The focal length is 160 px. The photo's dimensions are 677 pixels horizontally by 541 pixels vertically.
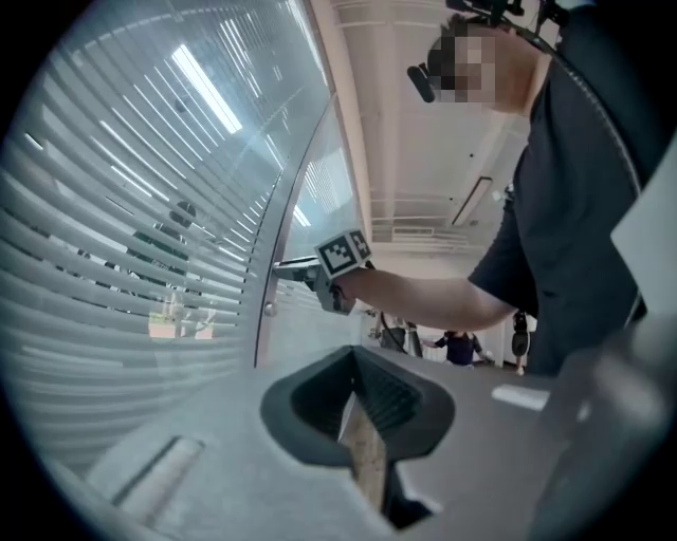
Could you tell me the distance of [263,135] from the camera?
0.975ft

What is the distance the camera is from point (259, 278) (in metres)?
0.323

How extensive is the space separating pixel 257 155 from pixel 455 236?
410.9cm

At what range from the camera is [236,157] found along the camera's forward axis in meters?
0.241

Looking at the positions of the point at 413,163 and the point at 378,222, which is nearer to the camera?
the point at 413,163

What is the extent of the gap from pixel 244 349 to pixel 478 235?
14.858 feet

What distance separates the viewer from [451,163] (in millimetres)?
2043

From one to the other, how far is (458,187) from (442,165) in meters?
0.637

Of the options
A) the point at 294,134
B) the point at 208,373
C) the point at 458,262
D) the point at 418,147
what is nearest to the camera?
the point at 208,373

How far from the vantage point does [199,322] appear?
0.191 m

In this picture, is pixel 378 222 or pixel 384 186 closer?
pixel 384 186

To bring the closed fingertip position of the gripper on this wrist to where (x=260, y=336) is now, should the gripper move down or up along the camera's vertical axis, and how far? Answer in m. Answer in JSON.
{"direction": "down", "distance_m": 0.091}

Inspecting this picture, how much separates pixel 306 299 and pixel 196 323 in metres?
0.377

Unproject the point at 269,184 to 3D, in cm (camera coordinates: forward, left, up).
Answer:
(34.2, 17.3, 20.3)

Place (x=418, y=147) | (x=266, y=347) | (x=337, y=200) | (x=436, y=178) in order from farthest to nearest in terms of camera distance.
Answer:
1. (x=436, y=178)
2. (x=418, y=147)
3. (x=337, y=200)
4. (x=266, y=347)

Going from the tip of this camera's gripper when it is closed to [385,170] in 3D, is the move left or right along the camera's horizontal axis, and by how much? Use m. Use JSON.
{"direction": "right", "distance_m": 0.782}

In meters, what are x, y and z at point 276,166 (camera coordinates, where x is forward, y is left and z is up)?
(0.358, 0.167, 0.265)

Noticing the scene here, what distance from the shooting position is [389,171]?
2.500 m

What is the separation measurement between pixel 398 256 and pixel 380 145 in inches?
100.20

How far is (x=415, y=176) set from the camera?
2.487 metres

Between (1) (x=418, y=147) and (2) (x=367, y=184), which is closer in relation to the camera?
(1) (x=418, y=147)

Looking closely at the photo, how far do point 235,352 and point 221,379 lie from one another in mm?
57

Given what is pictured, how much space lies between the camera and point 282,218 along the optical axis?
1.271ft

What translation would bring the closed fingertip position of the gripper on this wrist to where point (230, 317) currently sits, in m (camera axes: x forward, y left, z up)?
(0.139, 0.208, -0.037)

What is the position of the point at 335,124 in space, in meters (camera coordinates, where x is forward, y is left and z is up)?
(0.854, 0.032, 0.967)

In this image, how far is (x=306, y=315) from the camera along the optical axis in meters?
0.543

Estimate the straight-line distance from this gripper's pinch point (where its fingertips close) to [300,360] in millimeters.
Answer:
466
